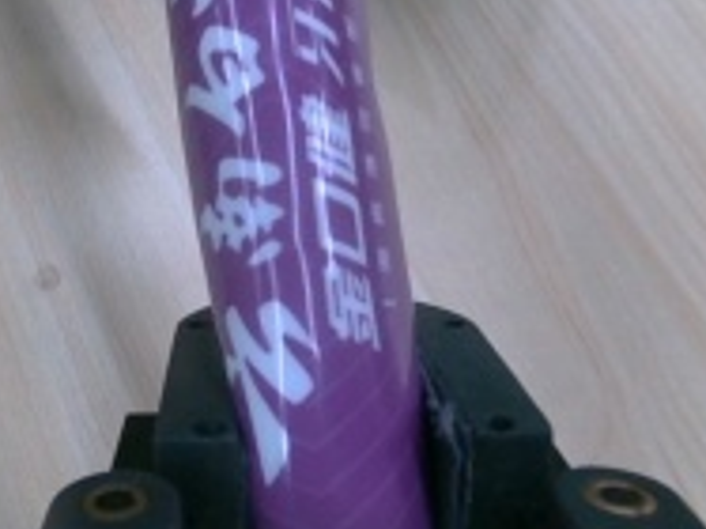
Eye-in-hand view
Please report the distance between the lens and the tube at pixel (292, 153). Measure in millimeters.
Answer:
Roughly 79 mm
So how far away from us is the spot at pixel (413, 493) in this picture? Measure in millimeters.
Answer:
Roughly 82 mm
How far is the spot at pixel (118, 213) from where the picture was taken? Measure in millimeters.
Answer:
Roughly 195 mm
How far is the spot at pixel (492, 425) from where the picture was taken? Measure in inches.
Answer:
Roughly 3.1 in
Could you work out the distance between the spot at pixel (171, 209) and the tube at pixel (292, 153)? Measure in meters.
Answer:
Roughly 0.125 m
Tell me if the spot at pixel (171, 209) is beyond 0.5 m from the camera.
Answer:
No
